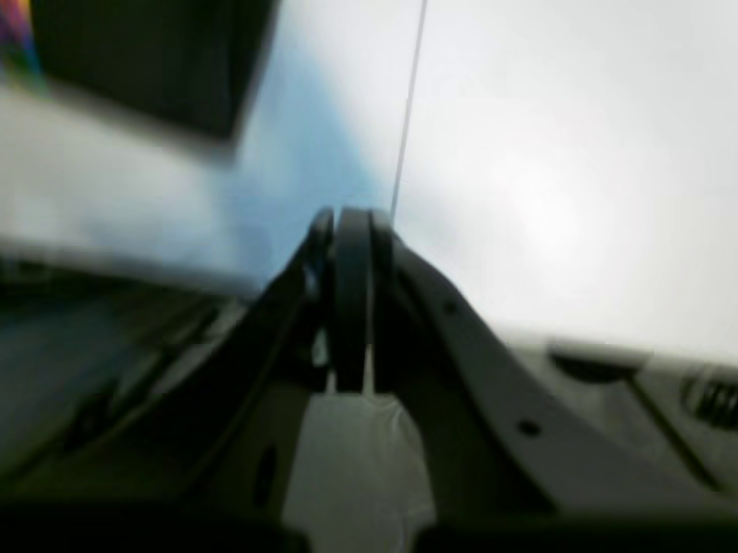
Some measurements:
[request] Tell me how far into the scene the t-shirt located at <136, 62> sits, measured from the camera.
[reply] ~0.182 m
[request] i need the depth for the surface at <499, 40>
[reply] ~0.168 m
[request] Could you estimate how far the surface at <659, 324> is from the camera?
[reply] ~0.189 m
[request] Of the surface at <462, 121> and the surface at <12, 161>, which sits deeper in the scene?
[reply] the surface at <12, 161>
[request] Is the surface at <267, 73> less than 0.3 m from the camera?
[reply] yes
[request] Depth estimate for the surface at <583, 320>, please.
[reply] ~0.193 m
[request] Depth to the surface at <202, 149>, please.
[reply] ~0.197 m
